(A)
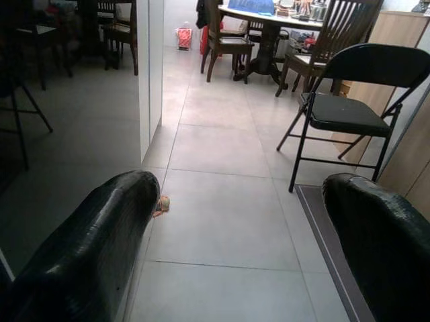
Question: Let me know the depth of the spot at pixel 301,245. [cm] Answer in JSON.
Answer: {"value_cm": 111.6}

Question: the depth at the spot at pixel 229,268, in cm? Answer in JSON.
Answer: {"value_cm": 98.9}

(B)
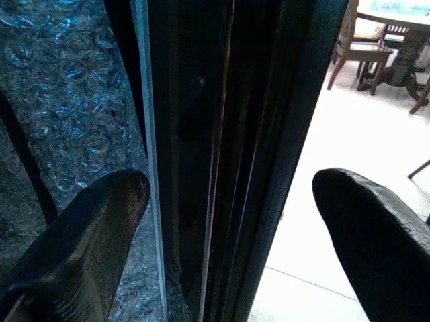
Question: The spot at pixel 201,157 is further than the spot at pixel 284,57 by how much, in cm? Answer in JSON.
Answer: {"value_cm": 2.1}

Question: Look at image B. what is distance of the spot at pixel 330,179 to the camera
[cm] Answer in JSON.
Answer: {"value_cm": 9.3}

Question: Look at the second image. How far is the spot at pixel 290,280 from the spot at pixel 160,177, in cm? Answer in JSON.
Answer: {"value_cm": 92.9}

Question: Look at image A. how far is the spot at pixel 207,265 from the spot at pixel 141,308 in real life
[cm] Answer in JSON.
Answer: {"value_cm": 26.4}

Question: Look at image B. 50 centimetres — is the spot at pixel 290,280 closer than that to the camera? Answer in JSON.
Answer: {"value": false}

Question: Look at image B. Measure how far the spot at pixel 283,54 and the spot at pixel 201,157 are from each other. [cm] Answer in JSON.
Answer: {"value_cm": 5.1}

